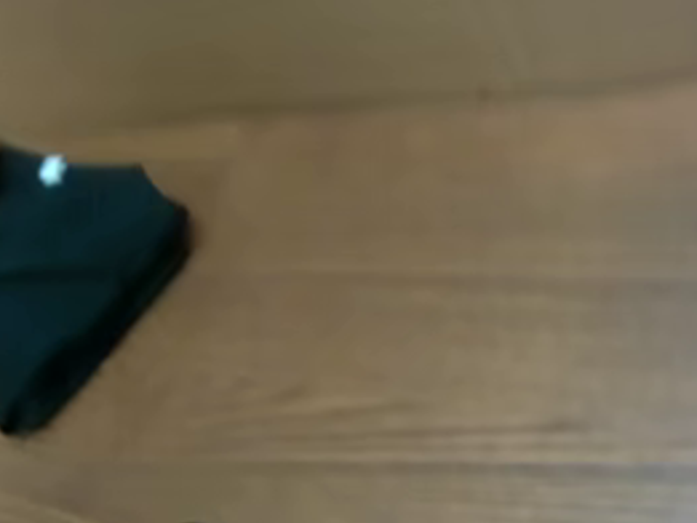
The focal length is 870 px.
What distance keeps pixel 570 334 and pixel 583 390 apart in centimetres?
3.8

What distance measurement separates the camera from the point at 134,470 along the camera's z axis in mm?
628

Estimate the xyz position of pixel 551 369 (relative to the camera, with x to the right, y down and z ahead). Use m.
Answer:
(0.120, 0.065, 0.531)

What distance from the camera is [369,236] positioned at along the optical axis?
65.3 cm

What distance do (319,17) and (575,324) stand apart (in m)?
0.30

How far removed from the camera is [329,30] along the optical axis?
26.31 inches

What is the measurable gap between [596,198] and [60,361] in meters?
0.42

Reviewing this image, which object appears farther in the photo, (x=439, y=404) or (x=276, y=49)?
(x=276, y=49)

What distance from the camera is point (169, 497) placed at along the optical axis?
23.66 inches

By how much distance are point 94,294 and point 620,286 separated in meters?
0.38

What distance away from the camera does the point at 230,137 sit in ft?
2.60

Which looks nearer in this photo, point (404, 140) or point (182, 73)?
point (404, 140)

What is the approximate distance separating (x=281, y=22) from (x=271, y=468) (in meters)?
0.34

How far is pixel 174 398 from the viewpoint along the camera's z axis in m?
0.65

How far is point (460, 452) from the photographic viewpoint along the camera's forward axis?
1.728 ft

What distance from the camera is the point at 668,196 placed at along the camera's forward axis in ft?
1.84

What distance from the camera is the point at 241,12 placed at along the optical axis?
679 millimetres

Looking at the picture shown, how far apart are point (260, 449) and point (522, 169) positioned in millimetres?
268

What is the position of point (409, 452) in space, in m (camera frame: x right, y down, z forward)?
(0.037, 0.118, 0.541)

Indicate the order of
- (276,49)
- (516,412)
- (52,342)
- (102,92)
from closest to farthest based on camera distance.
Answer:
(516,412) → (52,342) → (276,49) → (102,92)

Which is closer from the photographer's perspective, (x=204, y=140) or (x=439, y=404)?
(x=439, y=404)

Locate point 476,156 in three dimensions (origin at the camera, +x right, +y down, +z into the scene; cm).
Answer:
(9.3, -7.8, 64.9)

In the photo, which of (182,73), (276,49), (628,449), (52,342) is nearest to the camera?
(628,449)
